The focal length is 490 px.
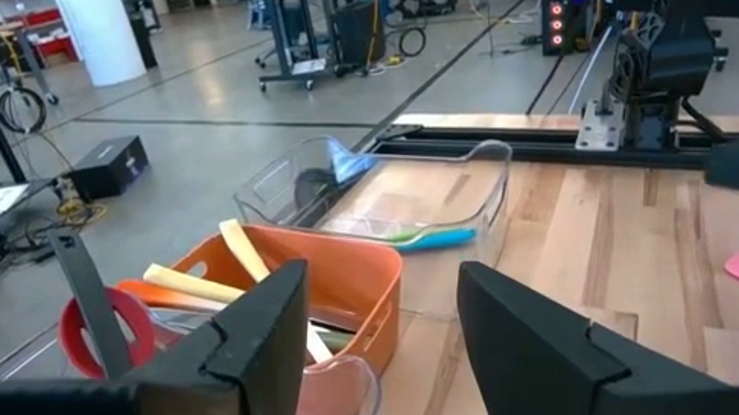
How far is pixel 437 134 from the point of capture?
0.80 meters

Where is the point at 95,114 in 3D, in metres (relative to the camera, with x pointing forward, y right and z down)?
(4.504, -2.621, -0.884)

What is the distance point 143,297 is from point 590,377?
397mm

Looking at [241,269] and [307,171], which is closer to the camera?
[241,269]

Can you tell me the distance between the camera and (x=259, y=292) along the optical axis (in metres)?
0.09

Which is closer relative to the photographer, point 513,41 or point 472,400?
point 472,400

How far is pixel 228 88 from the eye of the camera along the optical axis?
15.359ft

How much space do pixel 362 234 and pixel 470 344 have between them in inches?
19.41

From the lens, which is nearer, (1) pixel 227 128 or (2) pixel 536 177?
(2) pixel 536 177

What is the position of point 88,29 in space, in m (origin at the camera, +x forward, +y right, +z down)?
(4.776, -2.862, -1.814)

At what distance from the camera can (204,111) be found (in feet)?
13.79

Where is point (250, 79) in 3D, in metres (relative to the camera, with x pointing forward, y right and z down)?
(4.884, -1.213, -1.293)

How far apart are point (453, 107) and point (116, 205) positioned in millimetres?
2223

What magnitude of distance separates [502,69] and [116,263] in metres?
3.06

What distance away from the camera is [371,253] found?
16.62 inches

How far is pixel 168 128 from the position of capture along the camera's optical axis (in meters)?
3.94

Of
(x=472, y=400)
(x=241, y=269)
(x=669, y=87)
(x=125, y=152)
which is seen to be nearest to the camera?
(x=472, y=400)

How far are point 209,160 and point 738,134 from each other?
3005 mm

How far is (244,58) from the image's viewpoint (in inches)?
216.53

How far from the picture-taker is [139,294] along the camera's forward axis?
39.5 centimetres

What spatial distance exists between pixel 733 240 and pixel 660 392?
20.77 inches

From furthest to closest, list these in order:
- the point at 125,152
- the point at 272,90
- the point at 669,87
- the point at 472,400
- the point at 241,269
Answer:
the point at 272,90 > the point at 125,152 > the point at 669,87 > the point at 241,269 > the point at 472,400

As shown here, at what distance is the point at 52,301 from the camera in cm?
204.7
